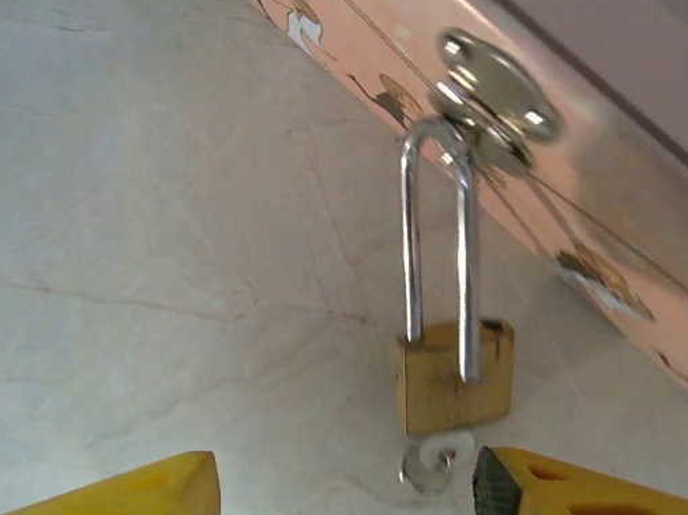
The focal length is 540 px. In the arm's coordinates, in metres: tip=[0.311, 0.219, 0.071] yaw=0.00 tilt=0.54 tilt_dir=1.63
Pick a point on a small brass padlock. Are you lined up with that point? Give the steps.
Small brass padlock: at (455, 379)
Where the gripper would land: (355, 417)
Error right in the picture ≈ 0.025 m
Error up in the picture ≈ 0.013 m
Picture right, in the arm's axes = (cos(yaw), sin(yaw)) = (cos(0.00), sin(0.00)) = (1.000, 0.000)
Picture up, in the arm's axes = (-sin(yaw), cos(yaw)) = (0.000, 1.000)
Move = error right × picture right + error up × picture up = 0.025 × (1.000, 0.000) + 0.013 × (0.000, 1.000) = (0.025, 0.013) m
Goal = tip + move = (0.311, 0.219) + (0.025, 0.013) = (0.336, 0.232) m
Length of the move = √(0.025² + 0.013²) = 0.028 m
Lined up (within 0.02 m)? 0.028 ≥ 0.02, so no
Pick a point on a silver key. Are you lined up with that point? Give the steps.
Silver key: at (435, 461)
Where the gripper would land: (355, 417)
Error right in the picture ≈ 0.022 m
Error up in the picture ≈ -0.012 m
Picture right, in the arm's axes = (cos(yaw), sin(yaw)) = (cos(0.00), sin(0.00)) = (1.000, 0.000)
Picture up, in the arm's axes = (-sin(yaw), cos(yaw)) = (0.000, 1.000)
Move = error right × picture right + error up × picture up = 0.022 × (1.000, 0.000) + (-0.012) × (0.000, 1.000) = (0.022, -0.012) m
Goal = tip + move = (0.311, 0.219) + (0.022, -0.012) = (0.333, 0.207) m
Length of the move = √(0.022² + (-0.012)²) = 0.025 m
Lined up (within 0.02 m)? 0.025 ≥ 0.02, so no
